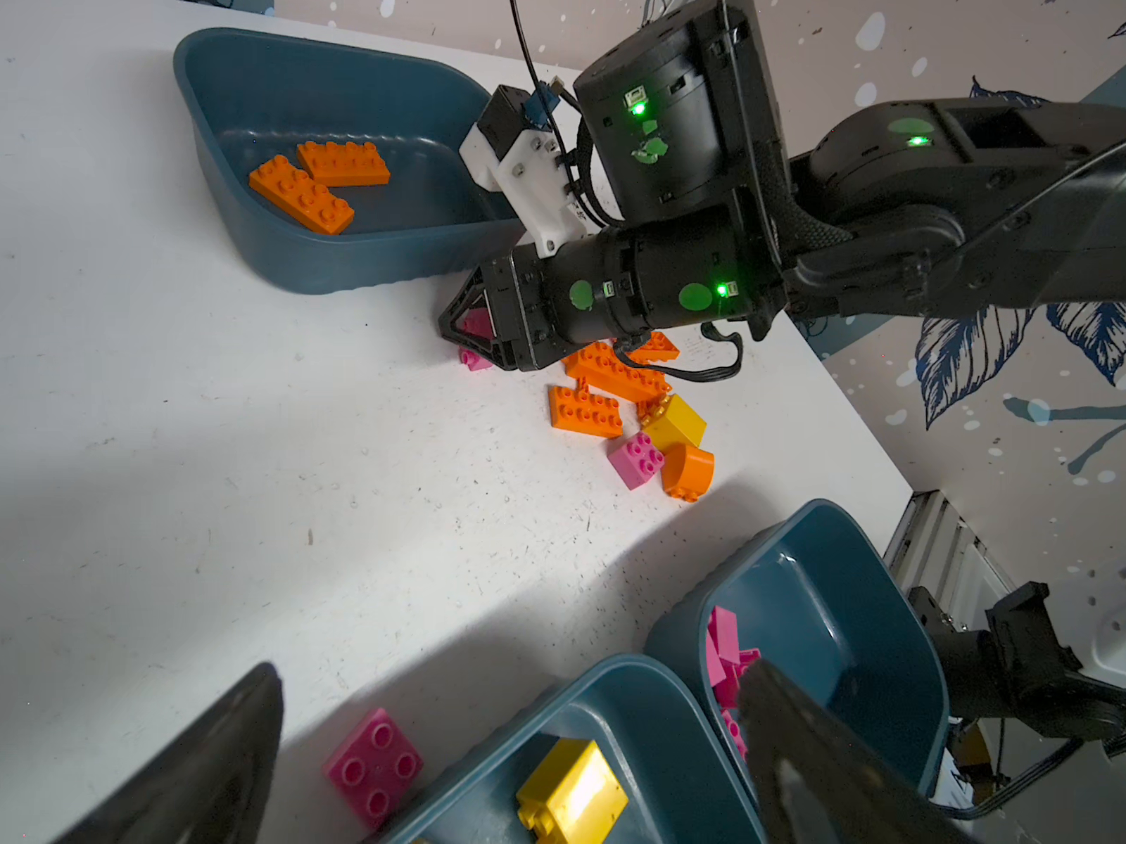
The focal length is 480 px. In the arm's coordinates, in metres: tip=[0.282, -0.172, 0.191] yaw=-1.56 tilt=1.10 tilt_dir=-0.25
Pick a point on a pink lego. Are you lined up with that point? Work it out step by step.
Pink lego: at (374, 764)
Where the gripper would land if it went straight down: (339, 717)
Offset right in the image ≈ 0.015 m
Offset up in the image ≈ -0.017 m
Image right, in the arm's axes = (cos(yaw), sin(yaw)) = (cos(-1.56), sin(-1.56)) = (0.011, -1.000)
Image up, in the arm's axes = (-sin(yaw), cos(yaw)) = (1.000, 0.011)
Move = offset right · image right + offset up · image up = 0.015 · (0.011, -1.000) + (-0.017) · (1.000, 0.011) = (-0.017, -0.015) m
Target = tip + move = (0.282, -0.172) + (-0.017, -0.015) = (0.265, -0.187) m
Length of the move = √((-0.017)² + (-0.015)²) = 0.023 m
Lined up (within 0.02 m)? 0.023 ≥ 0.02, so no
